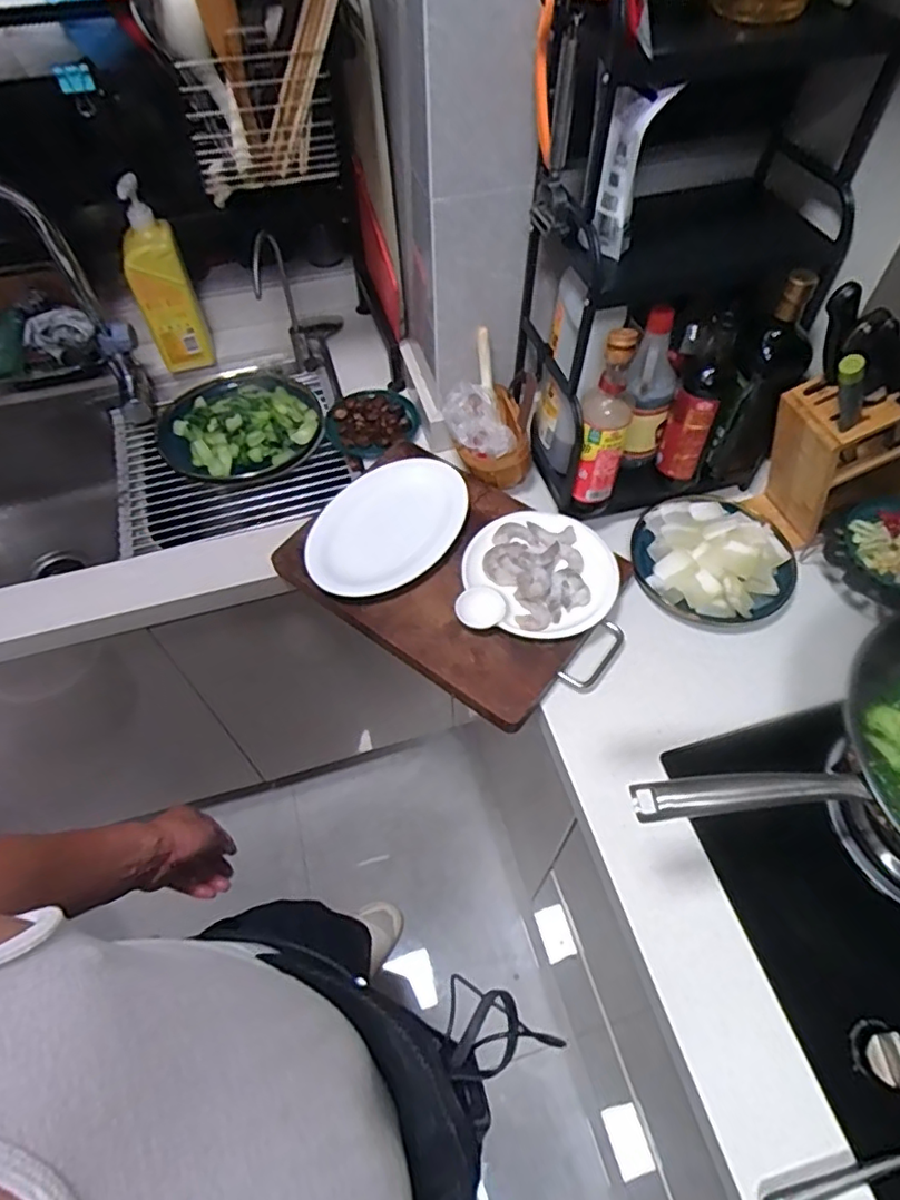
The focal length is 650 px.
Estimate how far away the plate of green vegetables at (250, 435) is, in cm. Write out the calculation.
Edge pixels: (156, 440), (324, 414)
Real span ≈ 27.2 cm
Span in pixels = √((324 - 156)² + (440 - 414)²) = 170 px
Depth = focal length × real span / span in pixels = 650 × 27.2 / 170 = 104.0 cm
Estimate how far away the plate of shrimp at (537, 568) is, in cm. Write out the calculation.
Edge pixels: (461, 575), (619, 575)
Real span ≈ 20.1 cm
Span in pixels = 619 - 461 = 158 px
Depth = focal length × real span / span in pixels = 650 × 20.1 / 158 = 82.7 cm
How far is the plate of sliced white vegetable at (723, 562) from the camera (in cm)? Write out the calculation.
Edge pixels: (630, 560), (796, 560)
Real span ≈ 21.7 cm
Span in pixels = 796 - 630 = 166 px
Depth = focal length × real span / span in pixels = 650 × 21.7 / 166 = 85.0 cm
